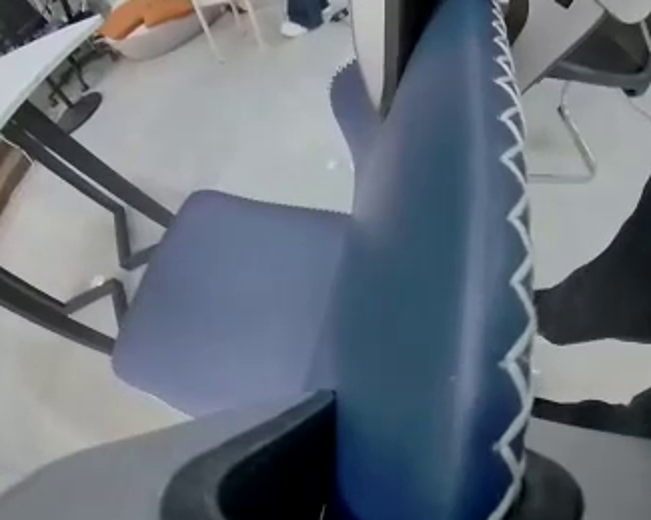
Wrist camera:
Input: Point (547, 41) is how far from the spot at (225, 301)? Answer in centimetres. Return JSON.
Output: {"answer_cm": 48.6}
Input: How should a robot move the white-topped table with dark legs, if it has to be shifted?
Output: Hold it firmly by its frame or edge and move it slowly, keeping it level.
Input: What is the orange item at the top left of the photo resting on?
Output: The orange item is resting on a pale, rounded seat or beanbag.
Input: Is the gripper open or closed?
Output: It looks closed or nearly closed.
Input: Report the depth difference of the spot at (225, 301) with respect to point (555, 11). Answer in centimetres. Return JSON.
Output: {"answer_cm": 40.0}
